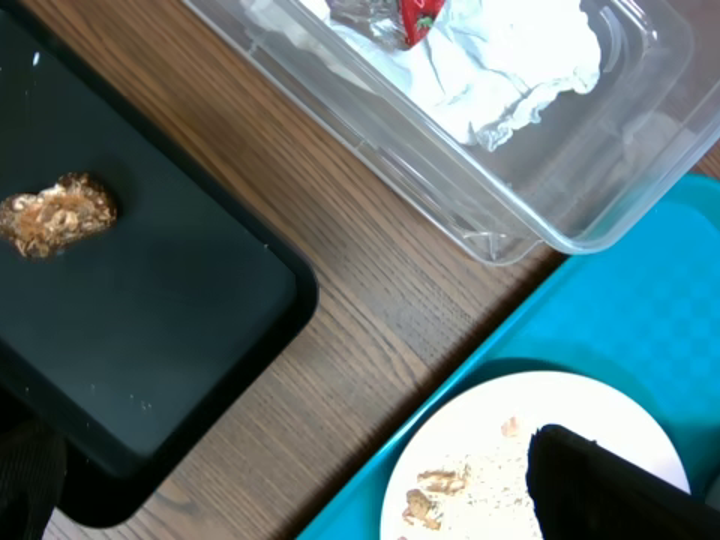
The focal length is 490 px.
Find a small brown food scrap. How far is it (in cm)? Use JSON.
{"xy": [48, 219], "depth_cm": 26.6}
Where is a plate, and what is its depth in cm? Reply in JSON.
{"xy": [542, 398], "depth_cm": 29.5}
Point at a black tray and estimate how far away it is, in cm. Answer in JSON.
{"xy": [111, 339], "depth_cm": 29.4}
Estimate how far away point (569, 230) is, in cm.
20.7
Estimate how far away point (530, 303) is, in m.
0.29
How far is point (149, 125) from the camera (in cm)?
29.2
